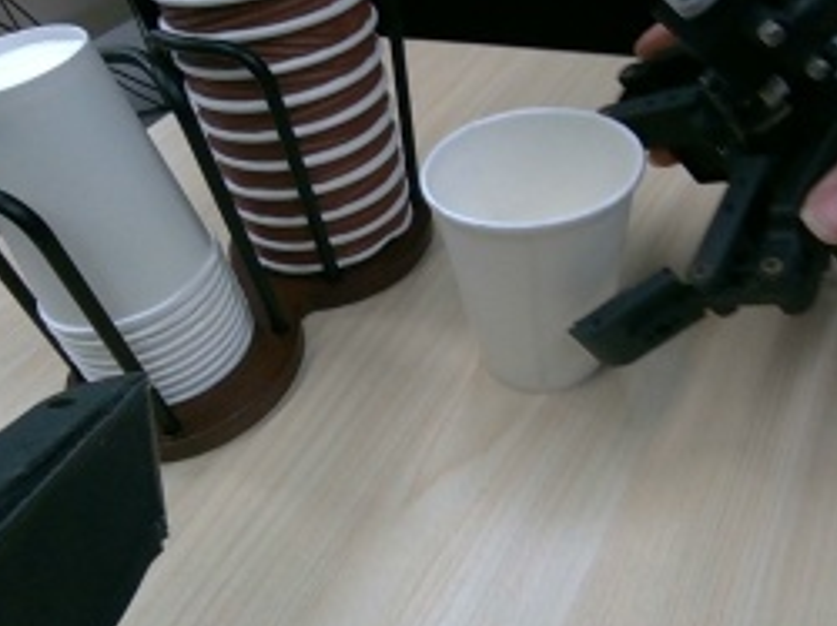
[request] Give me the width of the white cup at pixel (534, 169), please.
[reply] About 64 millimeters.
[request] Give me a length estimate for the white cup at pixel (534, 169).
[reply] About 105 millimeters.
